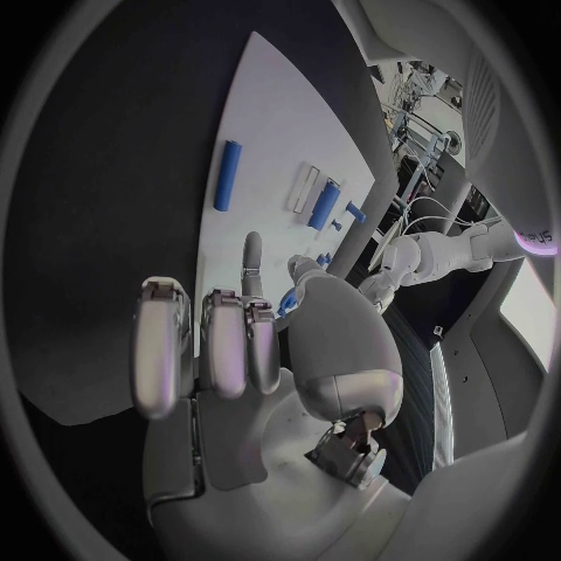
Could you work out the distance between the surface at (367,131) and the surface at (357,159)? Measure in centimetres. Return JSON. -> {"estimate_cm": 4.9}
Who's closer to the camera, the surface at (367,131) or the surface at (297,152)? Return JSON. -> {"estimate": "surface at (297,152)"}
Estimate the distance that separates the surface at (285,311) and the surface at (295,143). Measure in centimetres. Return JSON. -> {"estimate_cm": 32.7}
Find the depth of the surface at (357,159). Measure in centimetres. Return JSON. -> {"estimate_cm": 23.2}
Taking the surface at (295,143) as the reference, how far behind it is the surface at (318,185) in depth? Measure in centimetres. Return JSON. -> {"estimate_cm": 4.6}
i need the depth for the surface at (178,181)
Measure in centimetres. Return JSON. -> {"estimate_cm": 10.7}
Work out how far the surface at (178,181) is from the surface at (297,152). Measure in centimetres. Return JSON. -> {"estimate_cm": 13.0}
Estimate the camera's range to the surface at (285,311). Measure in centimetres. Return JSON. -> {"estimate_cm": 41.6}
